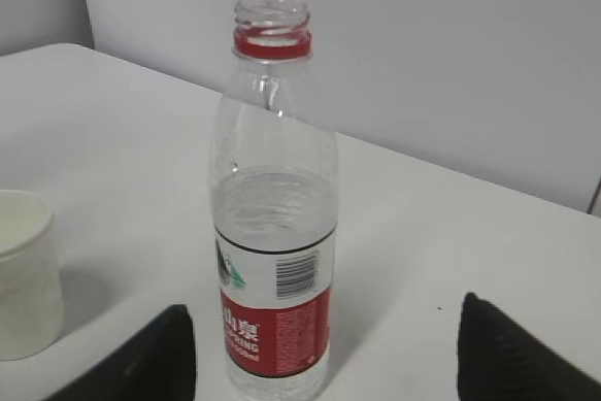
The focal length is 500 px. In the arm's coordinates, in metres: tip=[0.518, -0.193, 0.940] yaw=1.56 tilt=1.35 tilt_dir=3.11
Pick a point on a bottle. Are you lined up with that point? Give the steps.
Bottle: pixel (272, 236)
Where the gripper would land if it went straight down: below the picture
Offset right in the picture ≈ -0.018 m
Offset up in the picture ≈ 0.096 m
Picture right, in the arm's axes = (cos(yaw), sin(yaw)) = (cos(1.56), sin(1.56)) = (0.011, 1.000)
Picture up, in the arm's axes = (-sin(yaw), cos(yaw)) = (-1.000, 0.011)
Move = offset right * picture right + offset up * picture up = -0.018 * (0.011, 1.000) + 0.096 * (-1.000, 0.011) = (-0.096, -0.017) m
Target = tip + move = (0.518, -0.193) + (-0.096, -0.017) = (0.422, -0.210) m
Distance to move = sqrt((-0.096)^2 + (-0.017)^2) = 0.097 m
Lined up (within 0.02 m)? 0.097 >= 0.02, so no
